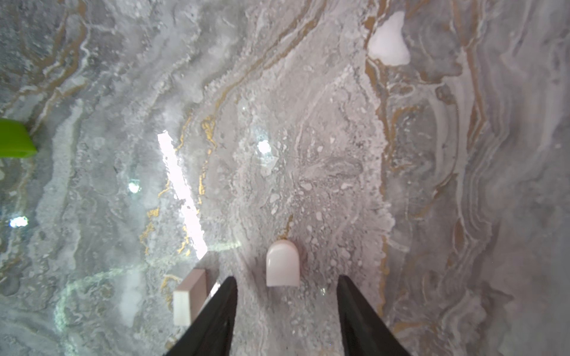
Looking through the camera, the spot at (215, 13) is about 9.1 centimeters away.
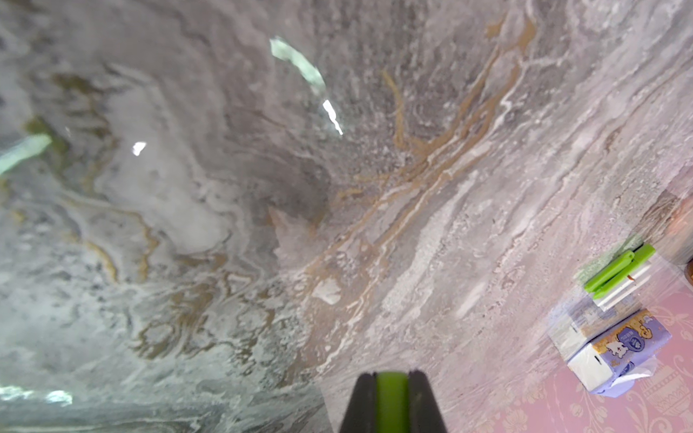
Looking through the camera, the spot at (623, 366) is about 53.2 centimeters away.
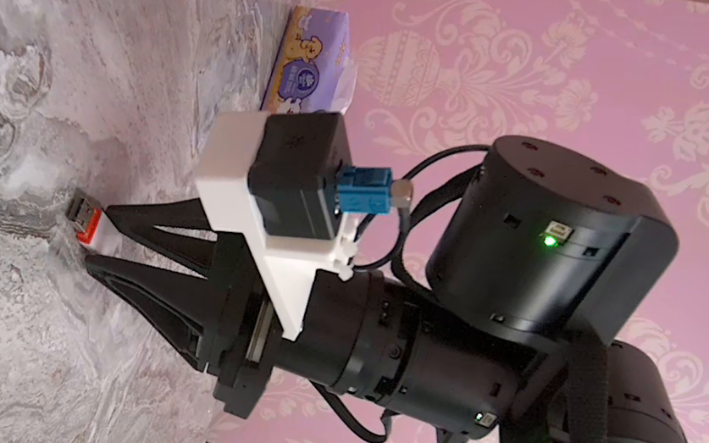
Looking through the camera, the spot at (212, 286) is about 24.6 centimeters away.
